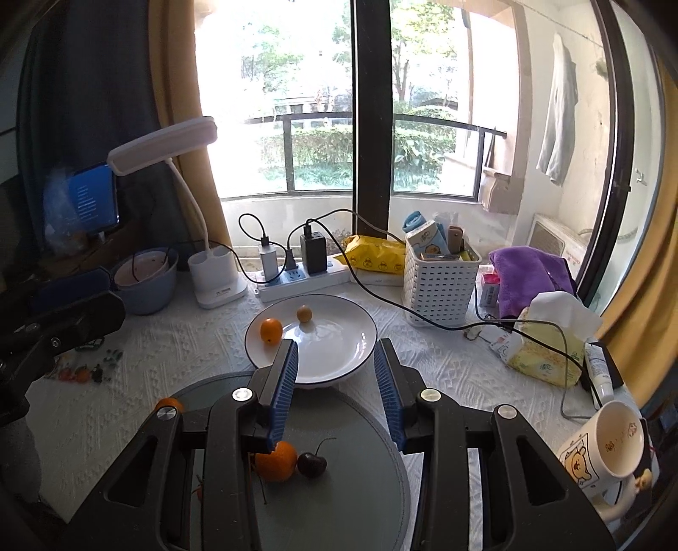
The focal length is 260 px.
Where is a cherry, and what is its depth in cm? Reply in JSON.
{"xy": [312, 463], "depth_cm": 19.3}
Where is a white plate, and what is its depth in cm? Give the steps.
Position in the image: (339, 348)
Edges: (244, 345), (377, 336)
Size in pixels = √((377 − 244)² + (345 − 336)²) = 133 px
Physical size ≈ 17.6 cm
Distance = focal length × physical size ÷ size in pixels = 260 × 17.6 ÷ 133 = 34.4 cm
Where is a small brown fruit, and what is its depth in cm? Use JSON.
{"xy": [304, 314], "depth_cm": 38.9}
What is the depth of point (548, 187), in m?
1.53
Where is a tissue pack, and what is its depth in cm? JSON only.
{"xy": [547, 339], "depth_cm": 25.7}
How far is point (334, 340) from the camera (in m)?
0.36
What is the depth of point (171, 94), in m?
0.28
